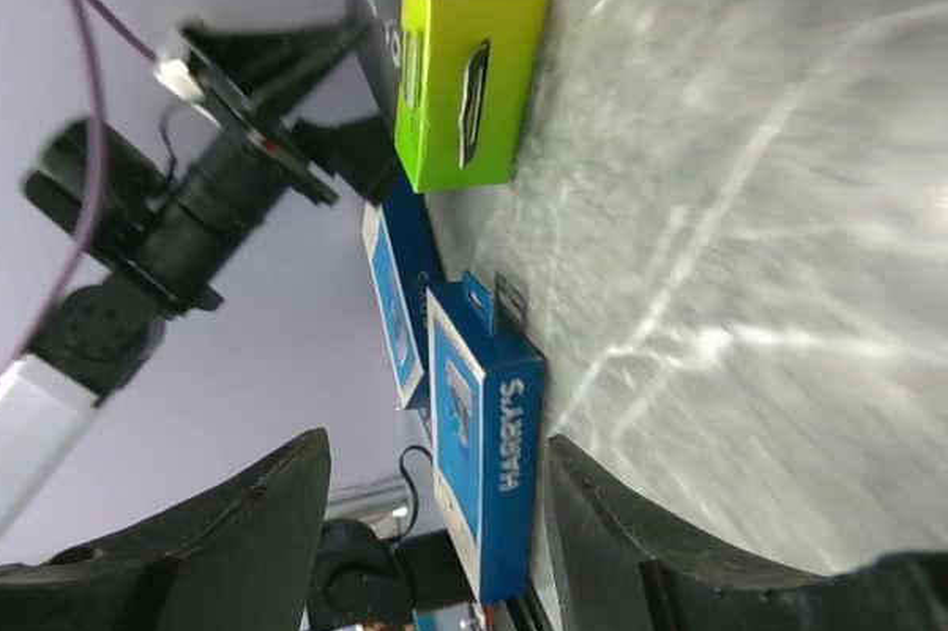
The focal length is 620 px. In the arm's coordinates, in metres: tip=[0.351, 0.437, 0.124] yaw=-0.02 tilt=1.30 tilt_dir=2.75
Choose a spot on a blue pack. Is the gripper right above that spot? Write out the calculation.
Blue pack: pixel (491, 451)
Where the gripper would land: (787, 383)
Gap right in the picture: about -0.151 m
Gap up in the picture: about -0.127 m
Picture right, in the arm's axes = (cos(yaw), sin(yaw)) = (cos(-0.02), sin(-0.02)) = (1.000, -0.020)
Picture up, in the arm's axes = (-sin(yaw), cos(yaw)) = (0.020, 1.000)
Move = gap right * picture right + gap up * picture up = -0.151 * (1.000, -0.020) + (-0.127) * (0.020, 1.000) = (-0.154, -0.124) m
New position = tip + move = (0.351, 0.437) + (-0.154, -0.124) = (0.197, 0.313) m
Distance to move = sqrt((-0.154)^2 + (-0.124)^2) = 0.198 m
Lined up (within 0.02 m)? 0.198 >= 0.02, so no
